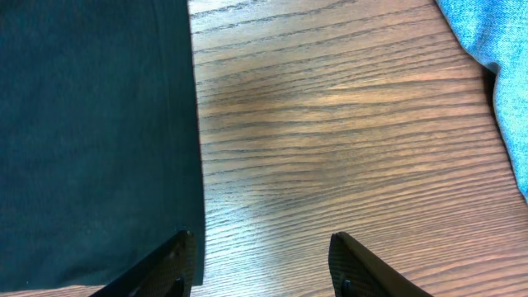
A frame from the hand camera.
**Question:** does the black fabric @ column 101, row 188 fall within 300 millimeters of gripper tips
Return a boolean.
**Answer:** True

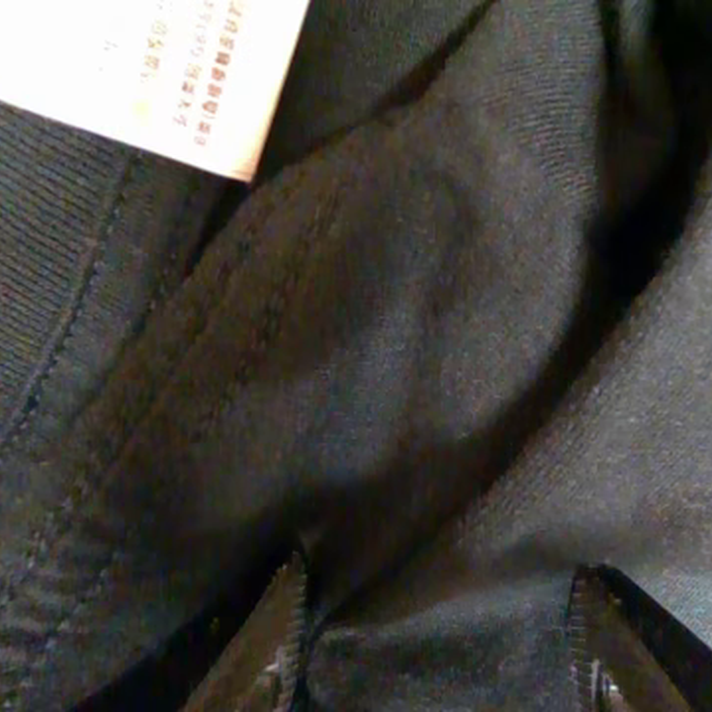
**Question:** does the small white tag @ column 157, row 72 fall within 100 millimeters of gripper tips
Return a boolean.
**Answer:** True

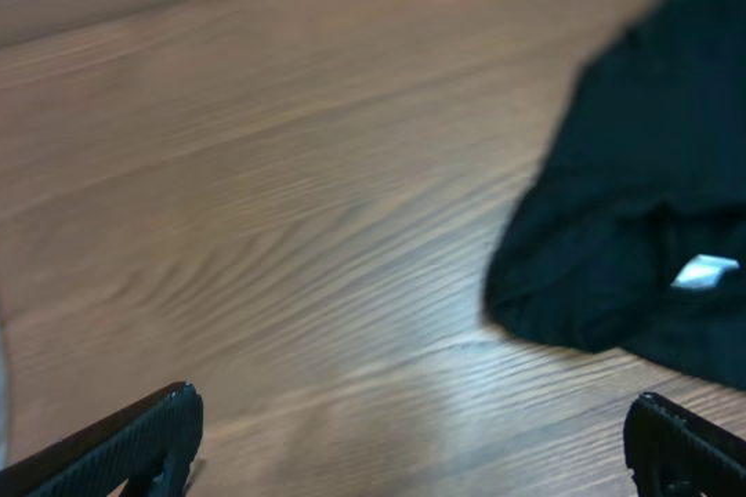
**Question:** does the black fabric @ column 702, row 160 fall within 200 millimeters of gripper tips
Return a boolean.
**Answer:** False

